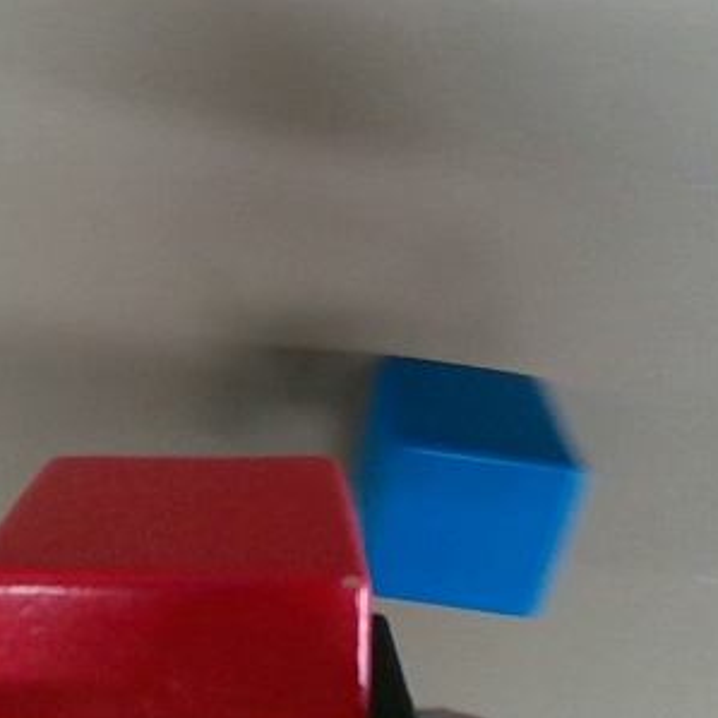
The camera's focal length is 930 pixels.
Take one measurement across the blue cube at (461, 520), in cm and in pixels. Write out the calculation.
Physical size ~ 6.6 cm
Endpoints: (450, 605), (483, 370)
Size in pixels = sqrt((483 - 450)**2 + (605 - 370)**2) = 237 px
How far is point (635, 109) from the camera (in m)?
0.238
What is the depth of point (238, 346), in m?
0.274
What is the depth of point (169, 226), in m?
0.259
